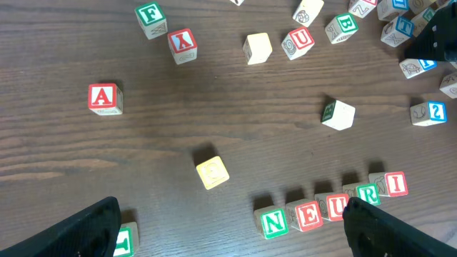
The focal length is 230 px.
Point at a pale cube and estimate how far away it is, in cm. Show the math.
Position in the image: (297, 43)
Endpoints: (291, 31), (304, 54)
Size in the image = sqrt((304 - 291)^2 + (54 - 31)^2) = 26 px
True size: about 3.8 cm
Depth = focal length * true size / size in the image = 230 * 3.8 / 26 = 33.6 cm
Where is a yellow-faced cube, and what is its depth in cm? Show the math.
Position in the image: (213, 173)
Endpoints: (207, 160), (218, 184)
Size in the image = sqrt((218 - 207)^2 + (184 - 160)^2) = 26 px
True size: about 3.0 cm
Depth = focal length * true size / size in the image = 230 * 3.0 / 26 = 26.5 cm
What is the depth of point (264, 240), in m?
0.293
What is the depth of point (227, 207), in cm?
29.4
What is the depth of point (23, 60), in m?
0.289
